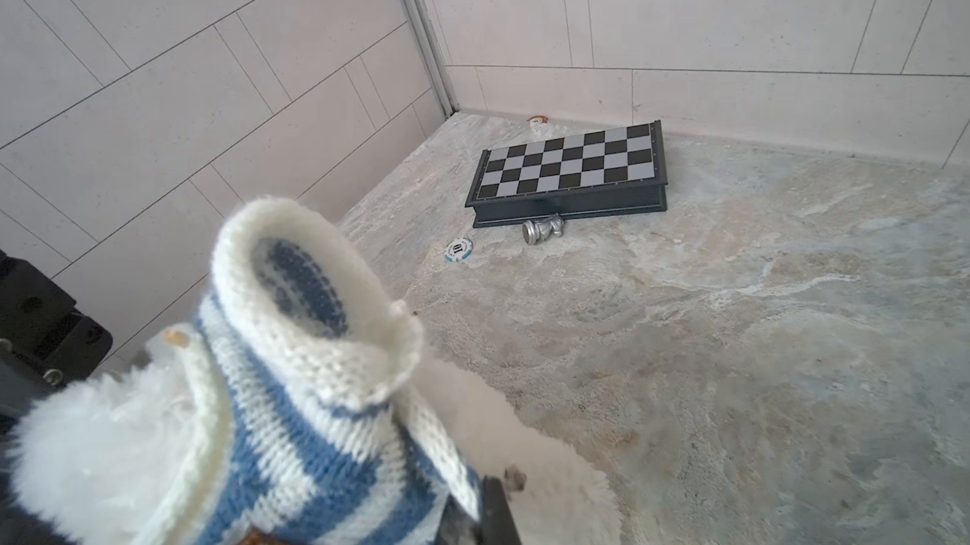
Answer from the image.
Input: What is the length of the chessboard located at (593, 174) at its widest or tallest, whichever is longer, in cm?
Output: 24.6 cm
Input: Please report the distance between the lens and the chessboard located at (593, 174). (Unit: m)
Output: 0.498 m
